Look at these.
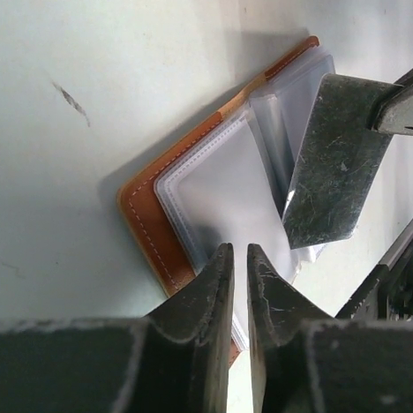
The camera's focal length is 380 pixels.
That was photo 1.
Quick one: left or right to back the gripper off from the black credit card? left
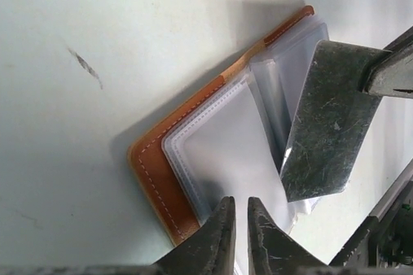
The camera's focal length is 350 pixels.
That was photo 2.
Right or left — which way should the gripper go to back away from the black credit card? left
